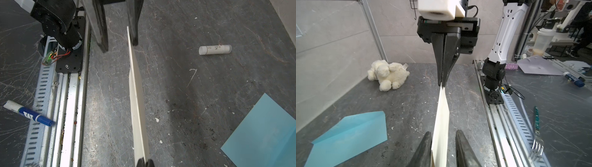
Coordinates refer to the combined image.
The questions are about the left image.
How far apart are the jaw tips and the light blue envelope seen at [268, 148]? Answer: 408 mm
